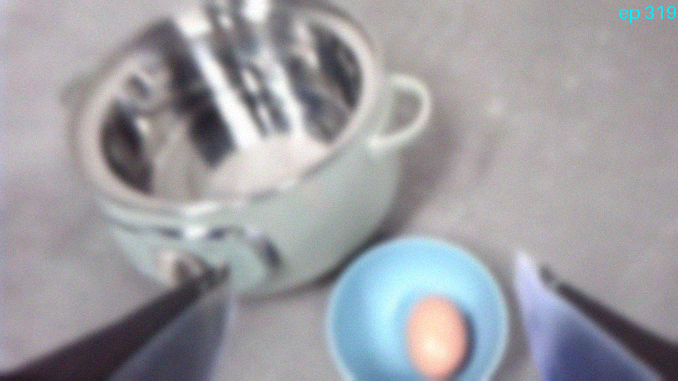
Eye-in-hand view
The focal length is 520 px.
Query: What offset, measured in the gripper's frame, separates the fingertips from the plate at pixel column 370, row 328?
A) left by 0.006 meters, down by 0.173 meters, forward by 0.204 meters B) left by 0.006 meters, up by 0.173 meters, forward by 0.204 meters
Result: A) left by 0.006 meters, down by 0.173 meters, forward by 0.204 meters
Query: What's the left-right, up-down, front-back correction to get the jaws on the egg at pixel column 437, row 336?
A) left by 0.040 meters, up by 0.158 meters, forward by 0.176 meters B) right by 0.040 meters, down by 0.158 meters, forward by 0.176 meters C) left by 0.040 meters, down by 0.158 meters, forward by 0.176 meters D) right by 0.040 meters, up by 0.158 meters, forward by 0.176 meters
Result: B) right by 0.040 meters, down by 0.158 meters, forward by 0.176 meters
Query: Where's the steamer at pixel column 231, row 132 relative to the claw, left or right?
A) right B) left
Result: B) left
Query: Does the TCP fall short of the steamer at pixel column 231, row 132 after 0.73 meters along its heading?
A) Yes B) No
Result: B) No
